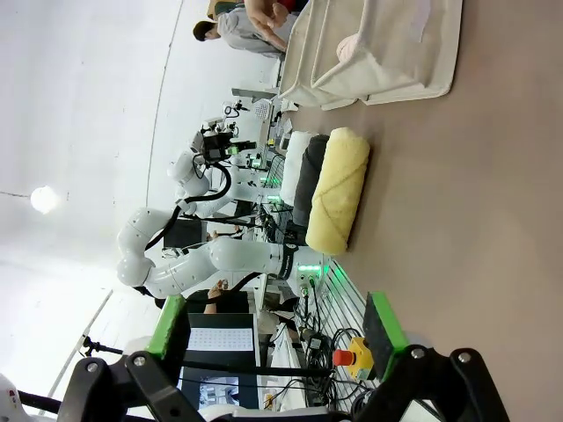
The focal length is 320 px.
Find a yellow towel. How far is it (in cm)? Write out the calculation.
Location: (339, 188)
Endpoints: (322, 252), (352, 132)
Size in the image = √((352 - 322)² + (252 - 132)²) = 124 px
True size ≈ 22.4 cm
Distance from the camera = focal length · true size / size in the image = 320 · 22.4 / 124 = 57.8 cm
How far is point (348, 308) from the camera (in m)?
0.86
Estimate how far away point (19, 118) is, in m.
3.42
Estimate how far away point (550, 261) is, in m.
0.18
